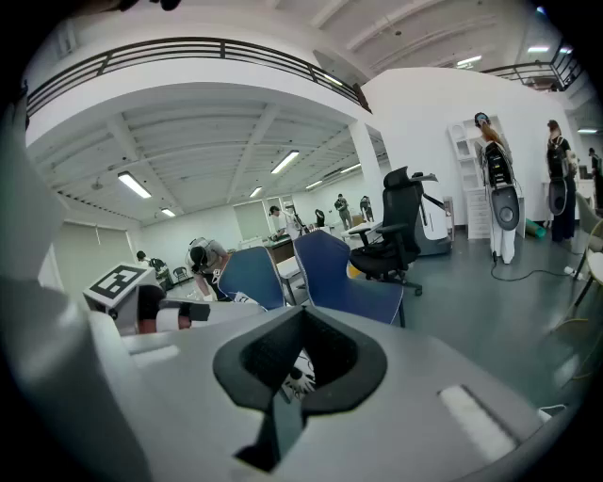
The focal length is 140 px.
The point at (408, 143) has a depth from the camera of 204.0 cm.
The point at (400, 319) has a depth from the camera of 68.7 cm.
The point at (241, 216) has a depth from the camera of 490.8 cm.
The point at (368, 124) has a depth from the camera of 211.3 cm.
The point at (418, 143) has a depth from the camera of 188.6 cm.
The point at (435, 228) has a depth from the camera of 134.8 cm.
